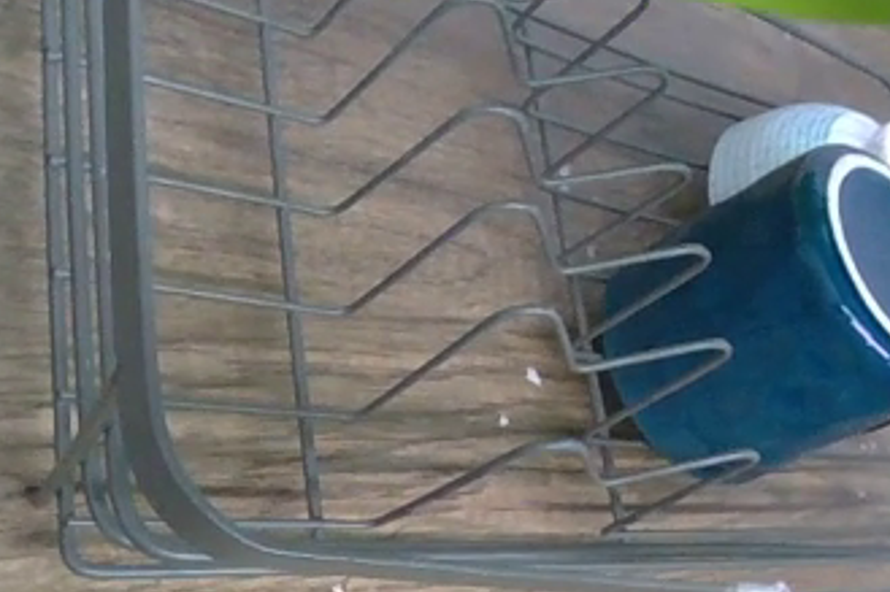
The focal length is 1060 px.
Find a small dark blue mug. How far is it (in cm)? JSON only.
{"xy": [834, 287], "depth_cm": 29.4}
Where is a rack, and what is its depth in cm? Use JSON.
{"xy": [363, 131], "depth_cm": 34.1}
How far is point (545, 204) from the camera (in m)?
0.39
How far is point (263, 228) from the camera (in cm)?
30.6
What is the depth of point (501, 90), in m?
0.39
